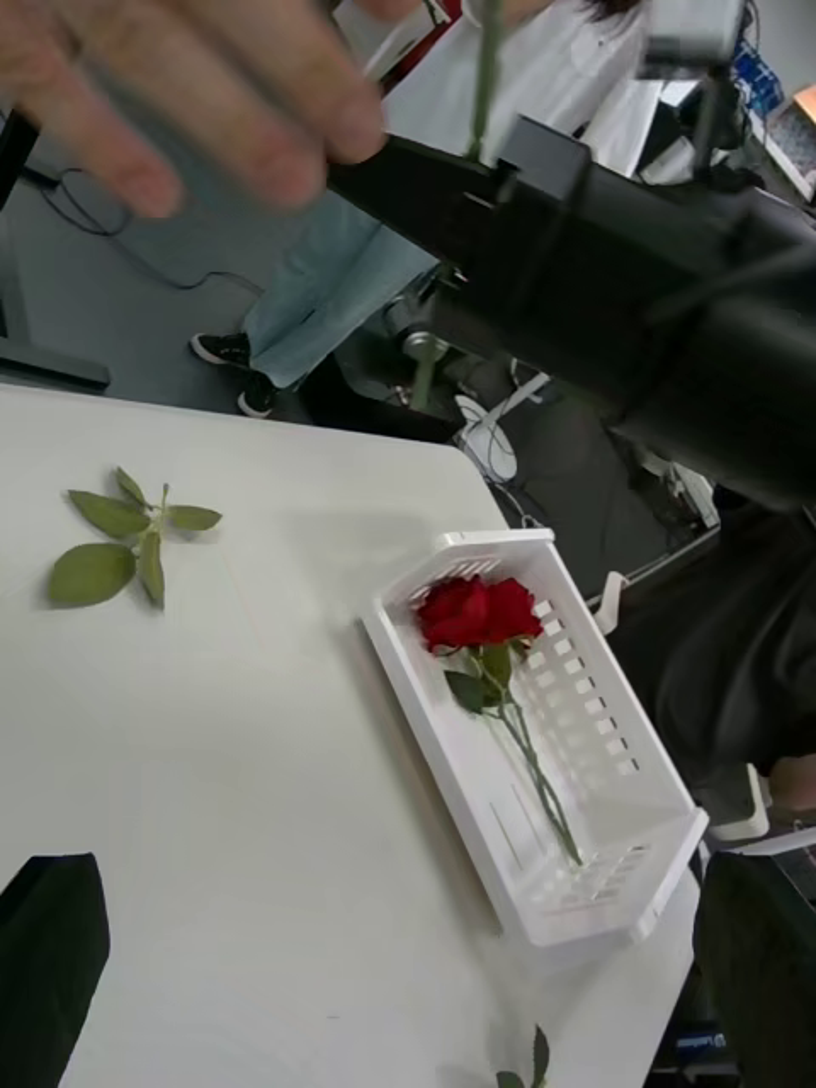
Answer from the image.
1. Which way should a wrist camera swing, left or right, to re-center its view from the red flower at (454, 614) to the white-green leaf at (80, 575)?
left
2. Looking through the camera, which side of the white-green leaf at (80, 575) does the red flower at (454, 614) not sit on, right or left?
left
